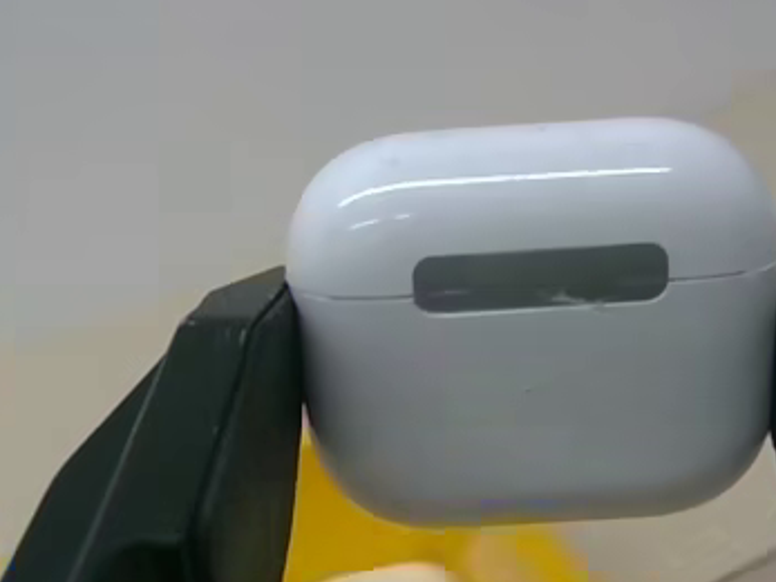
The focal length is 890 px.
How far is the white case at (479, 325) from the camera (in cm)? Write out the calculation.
True size ~ 4.7 cm
Edges: (304, 336), (775, 308)
Size in the image = sqrt((775 - 304)**2 + (336 - 308)**2) = 472 px
Distance = focal length * true size / size in the image = 890 * 4.7 / 472 = 8.9 cm
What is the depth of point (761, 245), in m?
0.085
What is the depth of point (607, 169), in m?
0.085
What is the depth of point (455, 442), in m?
0.090
